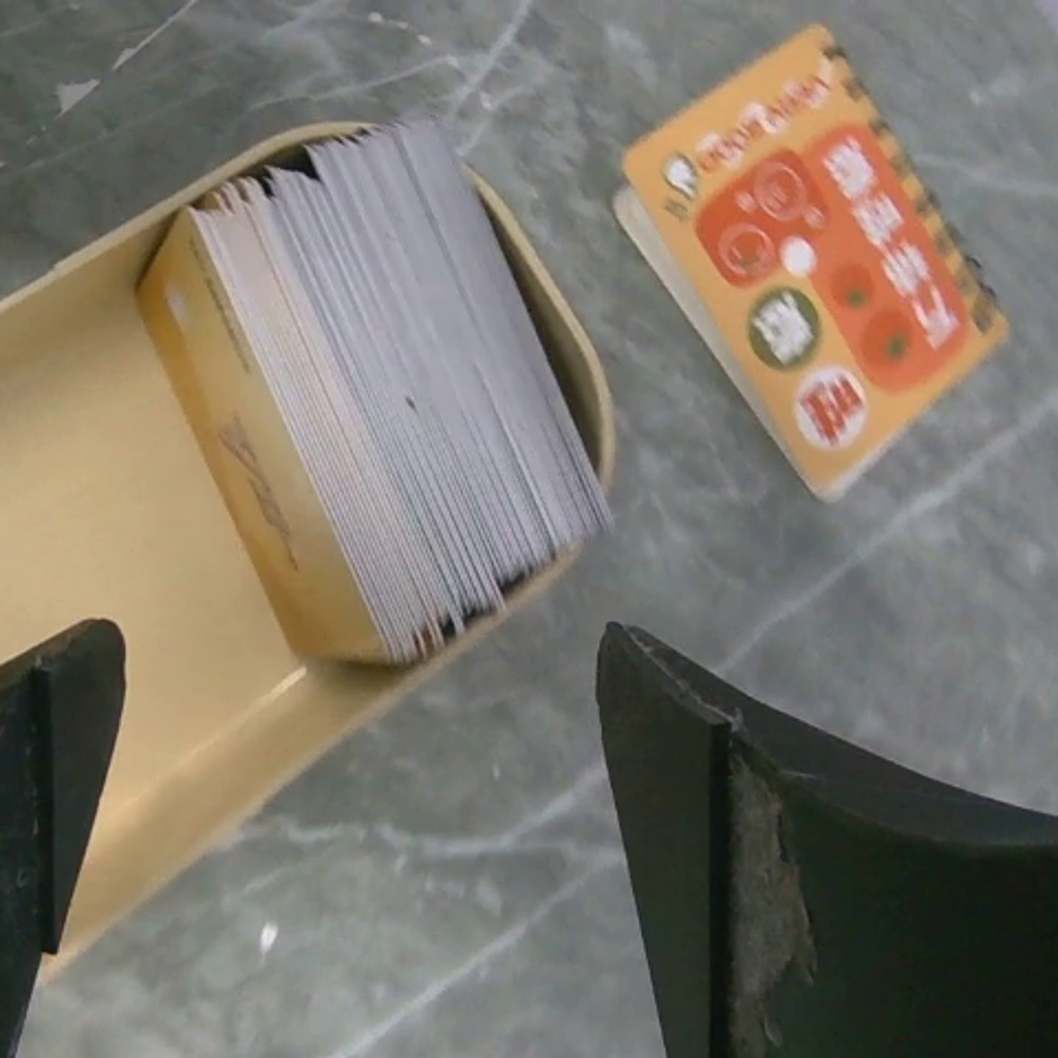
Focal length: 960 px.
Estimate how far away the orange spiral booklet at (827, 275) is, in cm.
26.4
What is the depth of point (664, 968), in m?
0.114
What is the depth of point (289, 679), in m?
0.217
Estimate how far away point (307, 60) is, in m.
0.229
